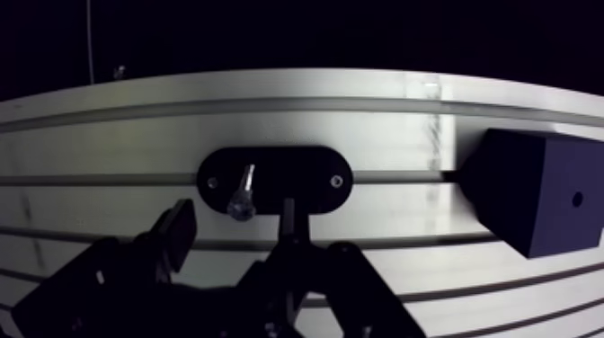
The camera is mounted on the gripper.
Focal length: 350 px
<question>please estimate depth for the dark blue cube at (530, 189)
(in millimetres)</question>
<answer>173 mm</answer>
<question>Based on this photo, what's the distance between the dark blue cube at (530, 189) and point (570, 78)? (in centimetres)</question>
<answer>13.8 cm</answer>
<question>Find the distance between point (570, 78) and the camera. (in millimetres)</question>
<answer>217 mm</answer>
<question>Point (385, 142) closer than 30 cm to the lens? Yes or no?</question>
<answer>yes</answer>
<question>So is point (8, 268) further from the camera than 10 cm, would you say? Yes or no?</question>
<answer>yes</answer>
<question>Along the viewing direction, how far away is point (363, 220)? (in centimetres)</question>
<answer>24.2 cm</answer>
